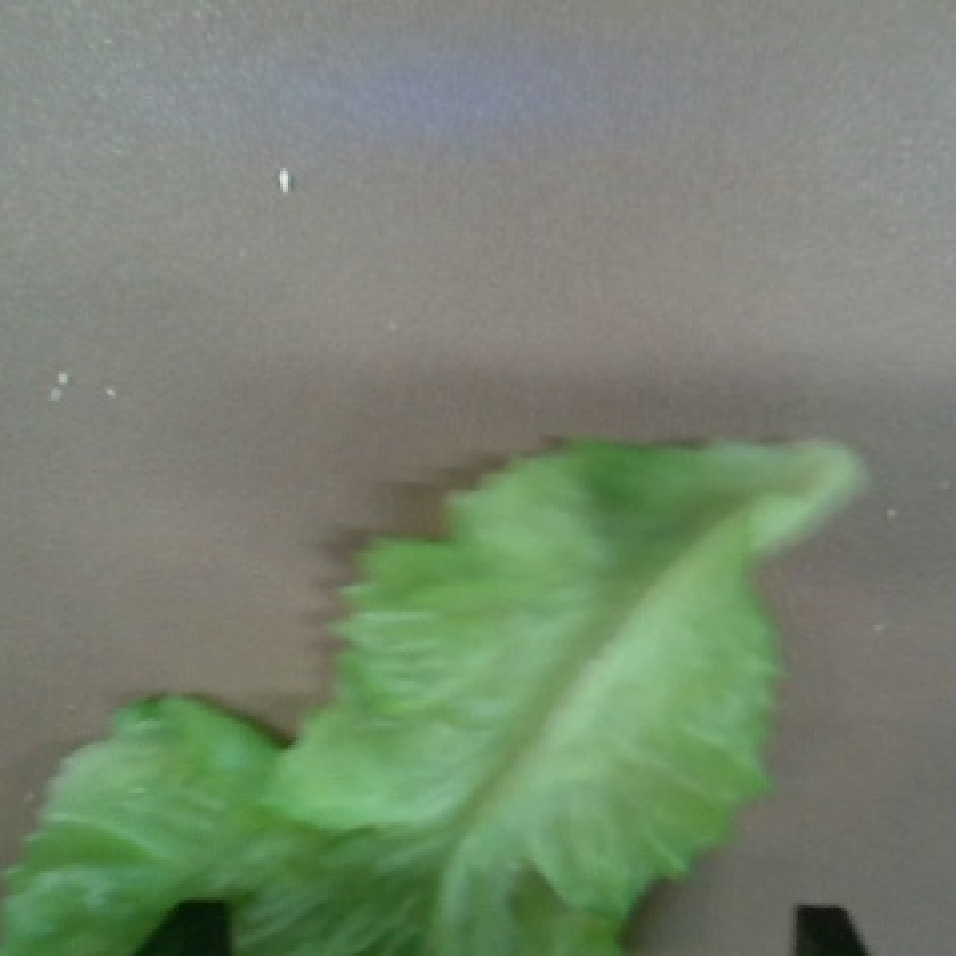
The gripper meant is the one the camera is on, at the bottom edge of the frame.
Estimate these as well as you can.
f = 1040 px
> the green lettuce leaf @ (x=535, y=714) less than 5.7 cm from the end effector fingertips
Yes.
